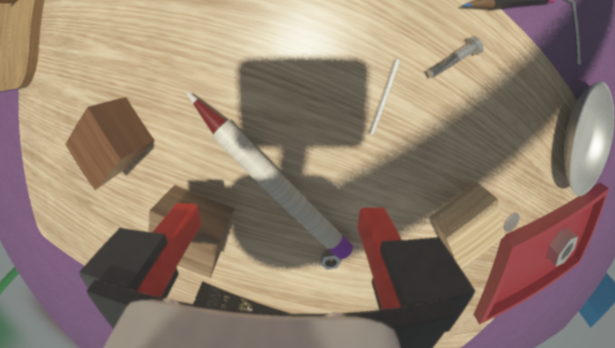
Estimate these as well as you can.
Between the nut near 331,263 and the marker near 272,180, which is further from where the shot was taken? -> The nut
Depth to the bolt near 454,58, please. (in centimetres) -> Around 10.9 centimetres
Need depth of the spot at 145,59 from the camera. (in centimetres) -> Around 11.2 centimetres
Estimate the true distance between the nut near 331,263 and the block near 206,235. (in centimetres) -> Around 9.1 centimetres
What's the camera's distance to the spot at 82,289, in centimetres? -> Around 20.6 centimetres
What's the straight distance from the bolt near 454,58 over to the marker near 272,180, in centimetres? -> Around 12.2 centimetres
